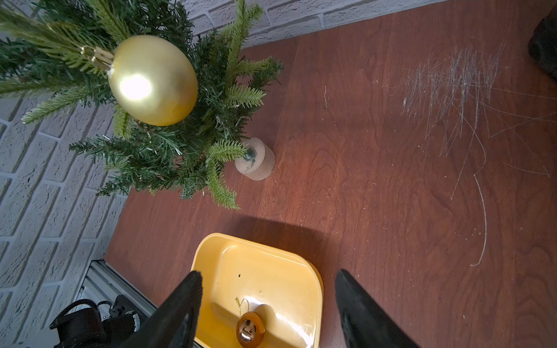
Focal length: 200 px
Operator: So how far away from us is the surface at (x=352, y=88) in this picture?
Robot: Roughly 39.0 cm
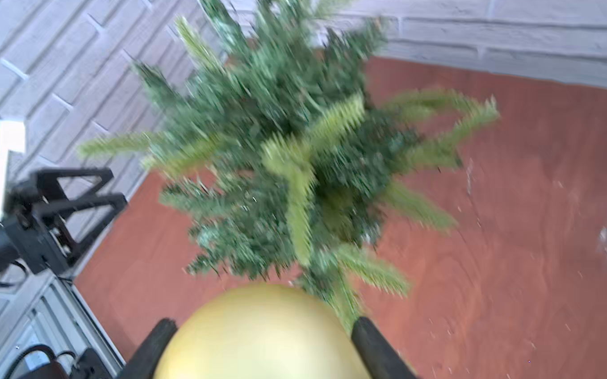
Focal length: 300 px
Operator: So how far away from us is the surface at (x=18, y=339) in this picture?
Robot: Roughly 61.5 cm
